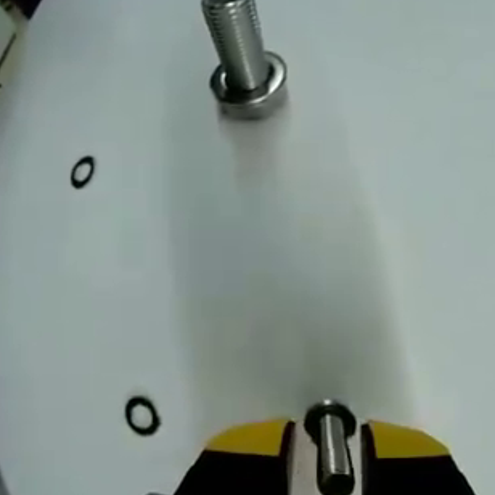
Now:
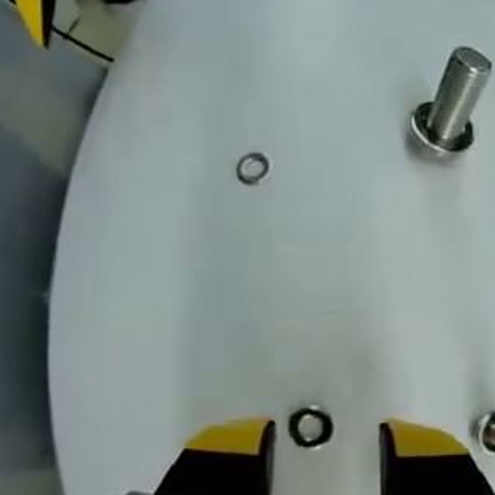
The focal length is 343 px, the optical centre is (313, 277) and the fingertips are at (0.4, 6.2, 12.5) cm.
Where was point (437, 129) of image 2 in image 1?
[239, 82]
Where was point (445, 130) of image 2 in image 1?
[250, 81]
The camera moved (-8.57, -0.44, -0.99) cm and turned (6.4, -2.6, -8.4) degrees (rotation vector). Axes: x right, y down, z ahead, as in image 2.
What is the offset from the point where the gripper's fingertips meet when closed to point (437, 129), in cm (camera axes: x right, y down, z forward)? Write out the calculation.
In image 1: (239, 82)
Lens distortion: too large to triangulate
Depth ≈ 15.1 cm
Right of the camera ≈ 6.2 cm
Down from the camera ≈ -7.4 cm
From the fingertips = (right, down, depth) - fingertips = (6.2, -7.4, 15.1) - (0.4, 6.2, 12.5) = (5.8, -13.6, 2.6) cm
Between the fingers? no
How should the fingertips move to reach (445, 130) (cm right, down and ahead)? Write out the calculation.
In image 1: (250, 81)
Lens distortion: too large to triangulate
Depth ≈ 14.8 cm
Right of the camera ≈ 6.5 cm
Down from the camera ≈ -7.2 cm
From the fingertips = (right, down, depth) - fingertips = (6.5, -7.2, 14.8) - (0.4, 6.2, 12.5) = (6.1, -13.4, 2.3) cm
Between the fingers? no
